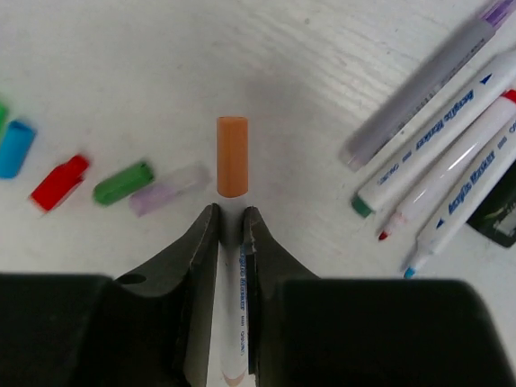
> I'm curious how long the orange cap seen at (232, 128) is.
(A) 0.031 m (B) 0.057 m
A
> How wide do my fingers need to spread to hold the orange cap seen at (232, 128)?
0.011 m
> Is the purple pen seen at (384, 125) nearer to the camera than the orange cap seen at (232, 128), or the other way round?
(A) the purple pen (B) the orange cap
B
